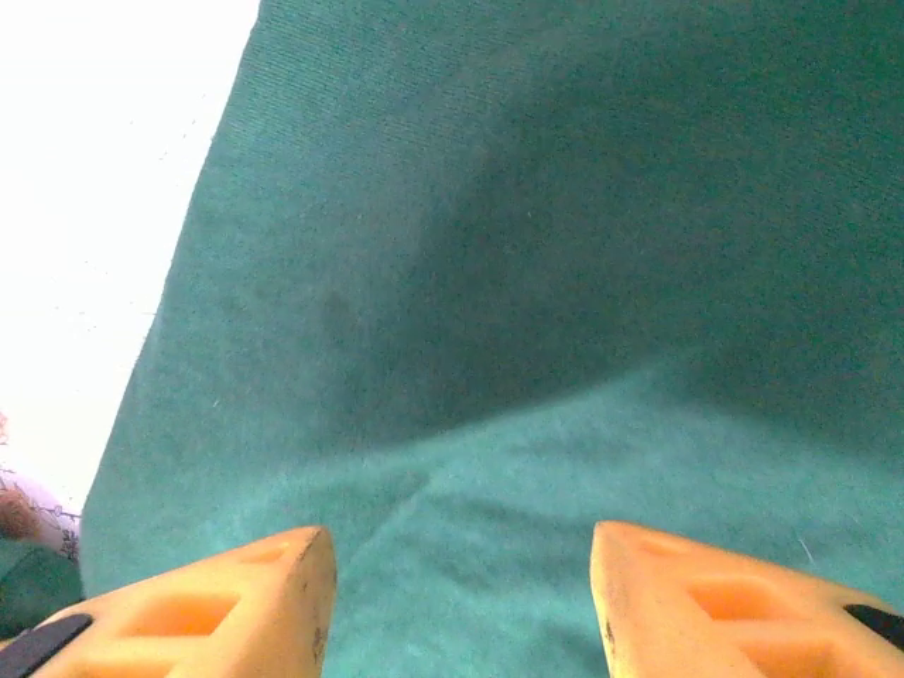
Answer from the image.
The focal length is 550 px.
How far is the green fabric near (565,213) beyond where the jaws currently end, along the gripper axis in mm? 47 millimeters.
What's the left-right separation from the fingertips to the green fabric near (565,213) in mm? Right 22 millimeters.
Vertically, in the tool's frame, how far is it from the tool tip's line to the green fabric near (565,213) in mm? Up 46 millimeters.
